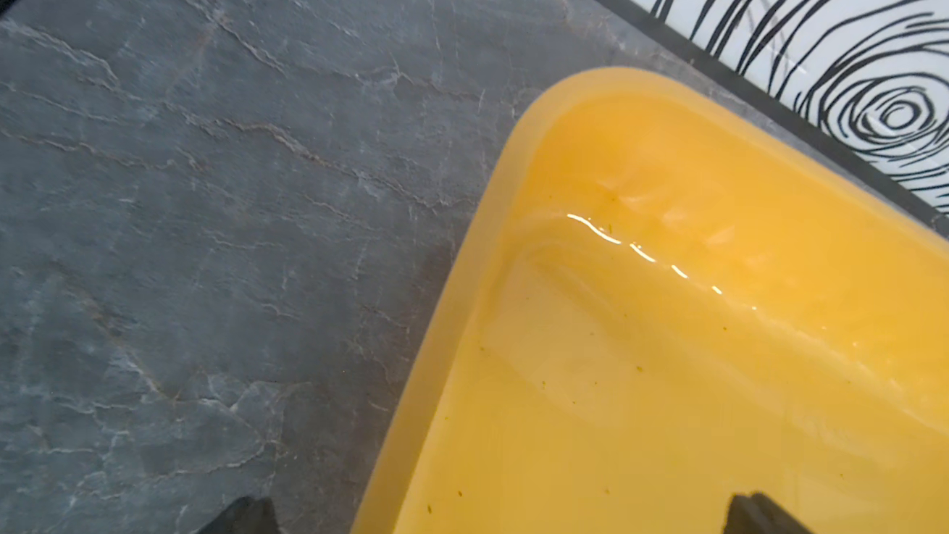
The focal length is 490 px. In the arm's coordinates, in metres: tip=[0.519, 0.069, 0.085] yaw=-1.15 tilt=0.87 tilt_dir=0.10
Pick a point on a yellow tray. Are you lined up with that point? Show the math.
Yellow tray: at (703, 328)
Going straight down, the gripper lands at: (425, 481)
Offset right in the image ≈ 0.121 m
Offset up in the image ≈ 0.052 m
Image right, in the arm's axes = (cos(yaw), sin(yaw)) = (cos(-1.15), sin(-1.15)) = (0.408, -0.913)
Image up, in the arm's axes = (-sin(yaw), cos(yaw)) = (0.913, 0.408)
Move = offset right × image right + offset up × image up = 0.121 × (0.408, -0.913) + 0.052 × (0.913, 0.408) = (0.097, -0.089) m
Target = tip + move = (0.519, 0.069) + (0.097, -0.089) = (0.616, -0.020) m
Length of the move = √(0.097² + (-0.089)²) = 0.132 m
Lined up (within 0.02 m)? 0.132 ≥ 0.02, so no
